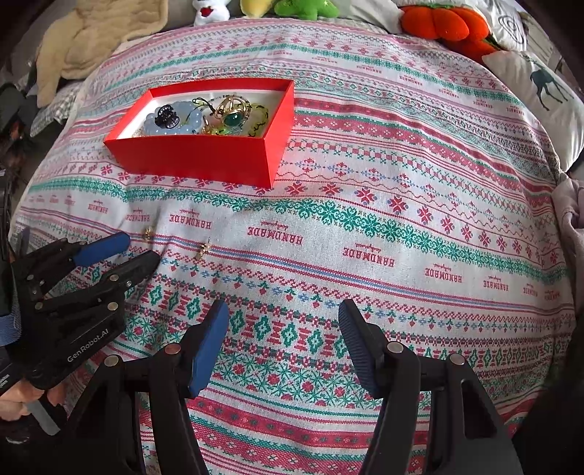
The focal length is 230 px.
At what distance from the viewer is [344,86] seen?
0.237m

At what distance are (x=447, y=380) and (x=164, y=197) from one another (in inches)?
9.02

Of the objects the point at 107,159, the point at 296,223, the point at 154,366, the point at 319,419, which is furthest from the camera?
the point at 107,159

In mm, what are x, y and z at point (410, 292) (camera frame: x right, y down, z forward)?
(95, 35, 150)

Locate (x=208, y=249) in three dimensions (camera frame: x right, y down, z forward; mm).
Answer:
(-61, 2, 170)

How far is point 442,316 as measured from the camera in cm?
14.1

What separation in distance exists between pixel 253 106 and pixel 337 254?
0.494 feet

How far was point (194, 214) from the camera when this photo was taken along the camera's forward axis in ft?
0.565

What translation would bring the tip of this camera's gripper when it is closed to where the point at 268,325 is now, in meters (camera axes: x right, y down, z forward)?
(-0.013, 0.015, 0.013)

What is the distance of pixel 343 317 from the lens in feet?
0.340

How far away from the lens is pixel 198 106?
183mm

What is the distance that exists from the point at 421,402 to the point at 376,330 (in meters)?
0.106

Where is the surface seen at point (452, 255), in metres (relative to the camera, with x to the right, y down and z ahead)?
(0.145, 0.008, 0.157)

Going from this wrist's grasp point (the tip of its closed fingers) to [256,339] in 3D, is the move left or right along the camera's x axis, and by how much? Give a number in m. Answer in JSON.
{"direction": "left", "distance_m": 0.020}

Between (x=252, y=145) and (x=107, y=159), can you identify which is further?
(x=107, y=159)

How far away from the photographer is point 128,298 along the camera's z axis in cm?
15.3

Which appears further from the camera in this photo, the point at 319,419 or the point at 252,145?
the point at 252,145

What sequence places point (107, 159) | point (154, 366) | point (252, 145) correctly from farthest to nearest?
point (107, 159) > point (252, 145) > point (154, 366)

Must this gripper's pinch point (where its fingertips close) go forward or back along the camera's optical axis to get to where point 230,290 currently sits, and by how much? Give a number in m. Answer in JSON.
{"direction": "forward", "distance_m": 0.027}

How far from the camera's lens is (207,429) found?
0.361 feet

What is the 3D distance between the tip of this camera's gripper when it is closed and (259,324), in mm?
27

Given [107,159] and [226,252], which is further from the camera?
[107,159]

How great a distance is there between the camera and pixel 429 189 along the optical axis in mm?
177

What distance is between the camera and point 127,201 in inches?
7.68

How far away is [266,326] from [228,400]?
5.8 centimetres

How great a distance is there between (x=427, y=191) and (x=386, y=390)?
0.607ft

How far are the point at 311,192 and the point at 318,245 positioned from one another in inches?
1.73
